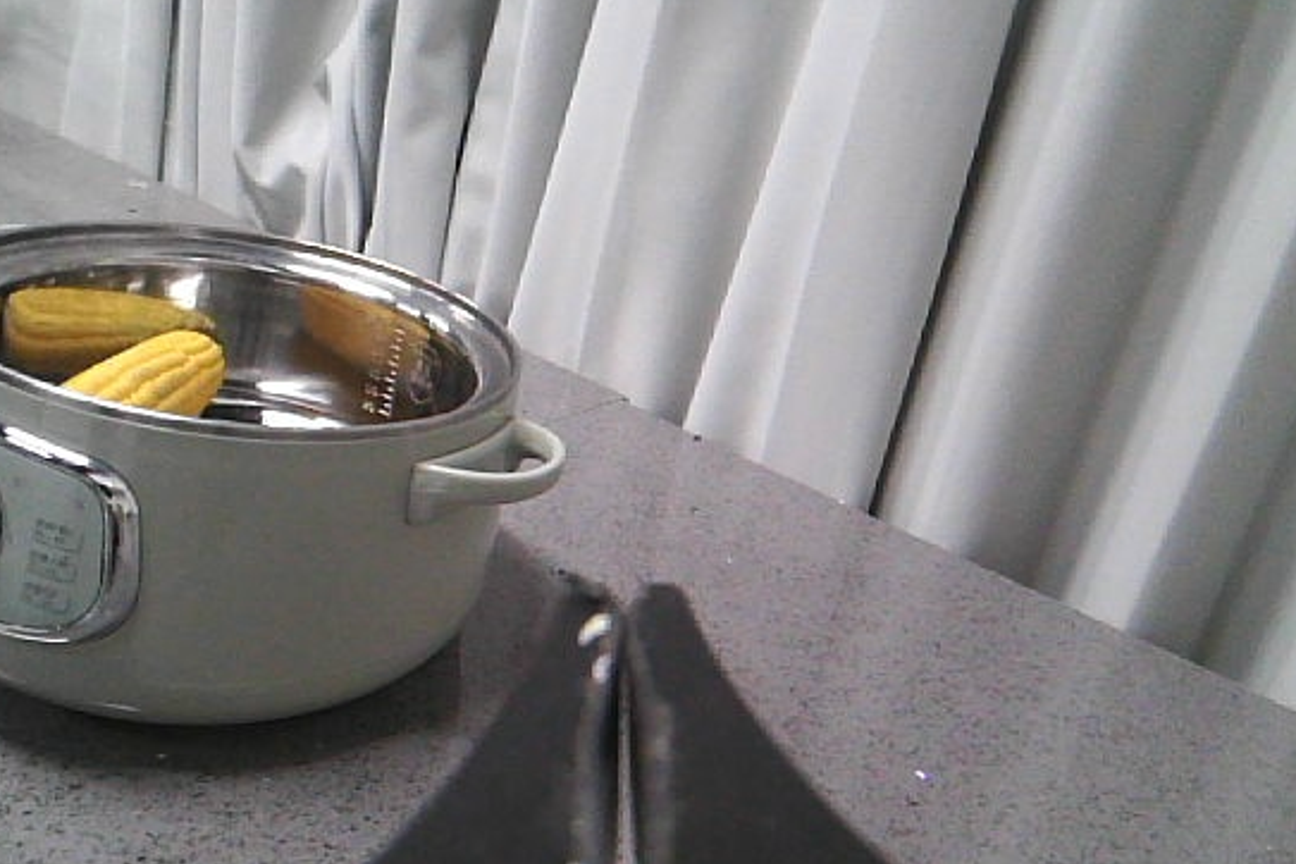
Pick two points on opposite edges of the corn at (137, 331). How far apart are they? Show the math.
Real size ≈ 10.2 cm
Edges: (3, 331), (213, 331)
Apparent size = 213 - 3 = 210 px
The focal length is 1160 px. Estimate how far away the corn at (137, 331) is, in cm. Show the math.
Depth = focal length * real size / apparent size = 1160 * 10.2 / 210 = 56.3 cm
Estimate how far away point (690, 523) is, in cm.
71.9
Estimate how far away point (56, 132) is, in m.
1.278
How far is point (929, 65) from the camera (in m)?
0.720
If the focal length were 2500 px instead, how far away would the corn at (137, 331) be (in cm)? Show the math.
Depth = focal length * real size / apparent size = 2500 * 10.2 / 210 = 121.4 cm
